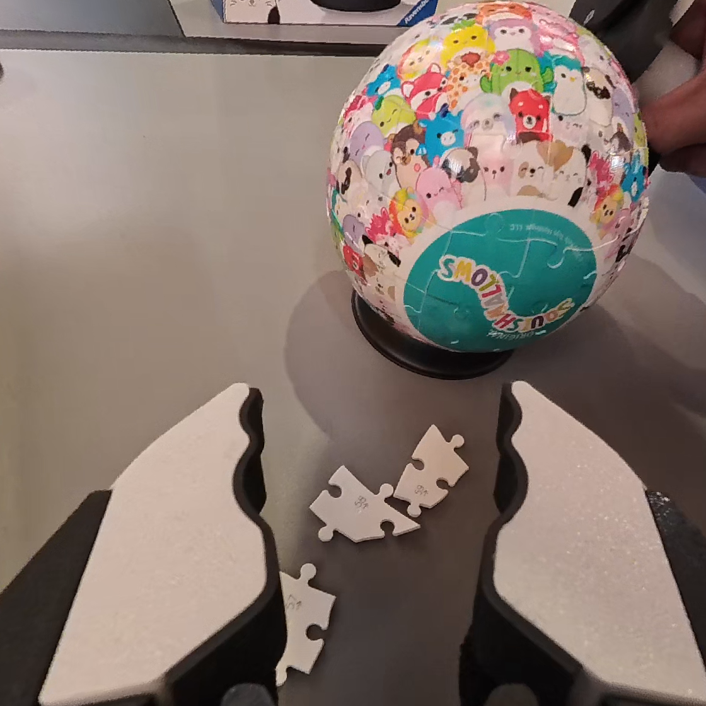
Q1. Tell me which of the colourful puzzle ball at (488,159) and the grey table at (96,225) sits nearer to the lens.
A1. The colourful puzzle ball

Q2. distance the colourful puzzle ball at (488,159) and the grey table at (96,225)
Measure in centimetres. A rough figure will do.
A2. 21 cm

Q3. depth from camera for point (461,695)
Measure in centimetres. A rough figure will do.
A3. 16 cm

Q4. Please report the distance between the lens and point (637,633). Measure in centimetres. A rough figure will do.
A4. 6 cm

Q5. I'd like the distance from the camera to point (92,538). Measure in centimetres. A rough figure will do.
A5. 8 cm

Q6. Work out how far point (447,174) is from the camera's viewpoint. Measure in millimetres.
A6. 161 mm

